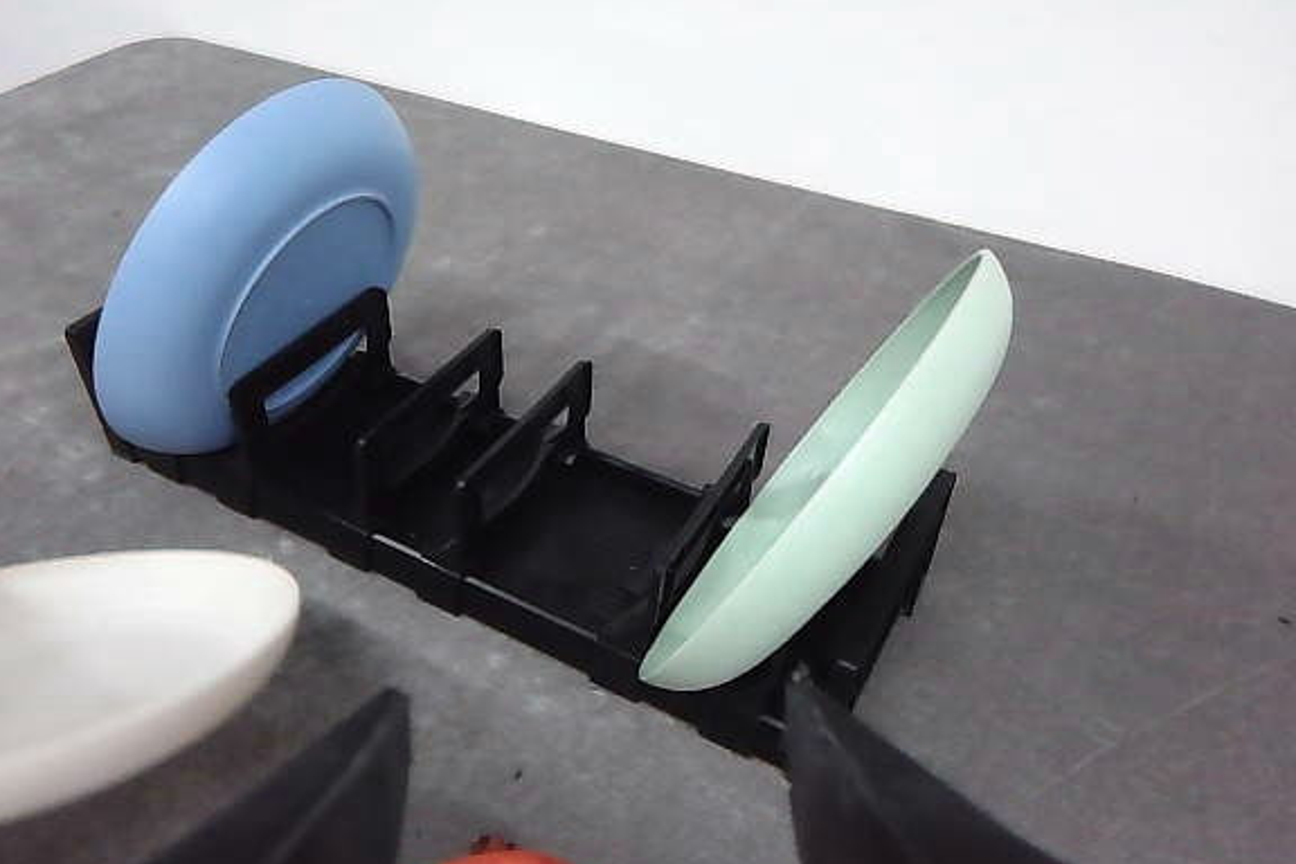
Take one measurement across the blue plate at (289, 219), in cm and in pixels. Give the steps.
True size: about 17.9 cm
Opposite edges: (101, 406), (397, 119)
Size in pixels = sqrt((397 - 101)^2 + (406 - 119)^2) = 412 px
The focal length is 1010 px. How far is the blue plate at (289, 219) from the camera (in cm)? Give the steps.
Distance = focal length * true size / size in pixels = 1010 * 17.9 / 412 = 43.9 cm
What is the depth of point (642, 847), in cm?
37.9
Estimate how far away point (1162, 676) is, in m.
0.44
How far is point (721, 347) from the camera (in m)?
0.61
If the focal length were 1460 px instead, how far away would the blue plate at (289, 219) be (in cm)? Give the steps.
Distance = focal length * true size / size in pixels = 1460 * 17.9 / 412 = 63.4 cm
